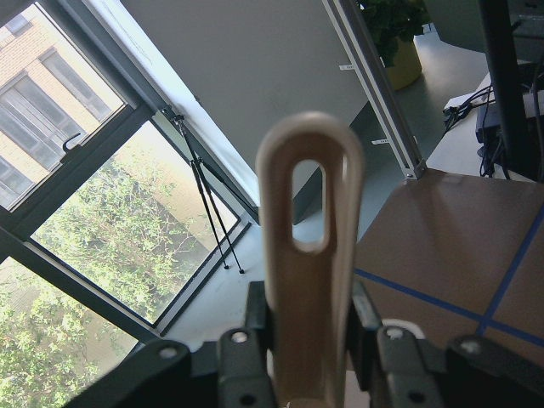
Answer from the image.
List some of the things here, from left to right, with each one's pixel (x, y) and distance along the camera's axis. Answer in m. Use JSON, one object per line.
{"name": "black cable", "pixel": [456, 114], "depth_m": 0.886}
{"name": "black cable", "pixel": [486, 168], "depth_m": 0.730}
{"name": "black cable", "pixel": [488, 163], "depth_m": 0.731}
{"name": "black monitor", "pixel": [508, 31], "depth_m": 0.554}

